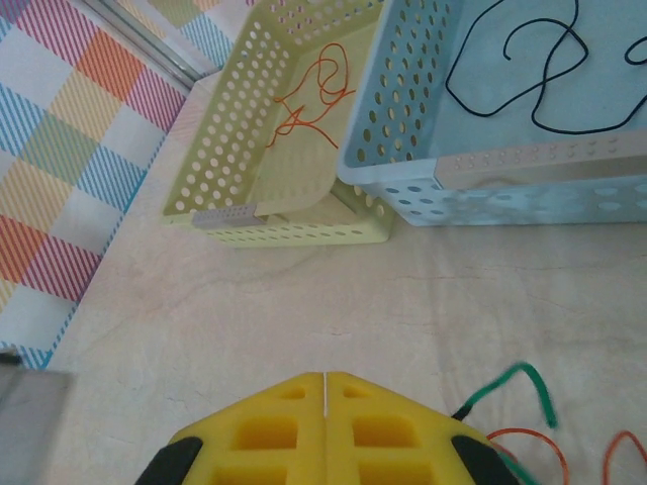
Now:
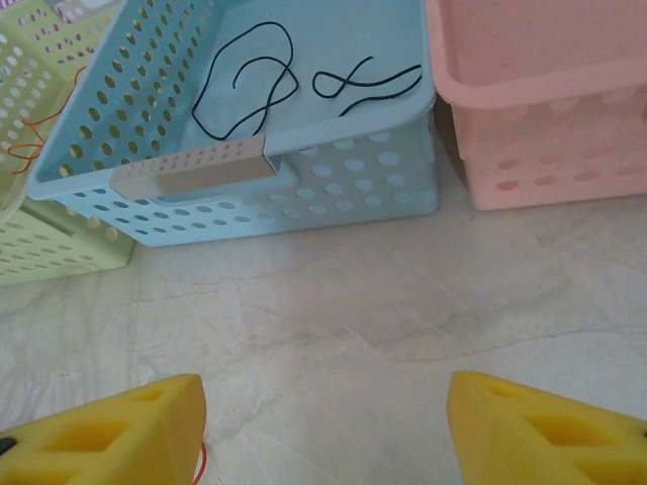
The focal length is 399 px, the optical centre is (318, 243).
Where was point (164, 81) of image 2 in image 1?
[425, 56]
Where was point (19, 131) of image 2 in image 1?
[267, 109]
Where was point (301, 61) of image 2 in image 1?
[589, 19]
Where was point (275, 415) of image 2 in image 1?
[585, 419]
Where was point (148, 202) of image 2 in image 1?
[447, 189]
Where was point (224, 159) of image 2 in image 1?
[593, 156]
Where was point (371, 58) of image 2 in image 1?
out of view
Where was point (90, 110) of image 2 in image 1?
[376, 94]
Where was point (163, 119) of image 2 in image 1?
[423, 96]
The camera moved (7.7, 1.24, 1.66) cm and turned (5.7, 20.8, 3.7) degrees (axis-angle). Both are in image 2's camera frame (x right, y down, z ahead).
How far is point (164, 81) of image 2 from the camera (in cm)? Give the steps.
In image 1: (425, 56)
Lens distortion: small
With the camera's turn undone = (425, 56) rotated by (-5.7, -20.8, -3.7) degrees = (266, 105)
Disparity in x = 266 - 164 = 102 px
Pixels from centre = 266 - 318 = -52 px
Depth = (focal length * move right - pixels from centre * move ahead) / disparity = (399 * 7.7 - (-52) * 1.66) / 102 = (3072.3 - (-86.32)) / 102 = 3158.62 / 102 = 31.0 cm
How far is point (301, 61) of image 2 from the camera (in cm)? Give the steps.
In image 1: (589, 19)
Lens distortion: small
With the camera's turn undone = (589, 19) rotated by (-5.7, -20.8, -3.7) degrees = (395, 86)
Disparity in x = 395 - 301 = 94 px
Pixels from centre = 395 - 318 = 77 px
Depth = (focal length * move right - pixels from centre * move ahead) / disparity = (399 * 7.7 - 77 * 1.66) / 94 = (3072.3 - 127.82) / 94 = 2944.48 / 94 = 31.3 cm
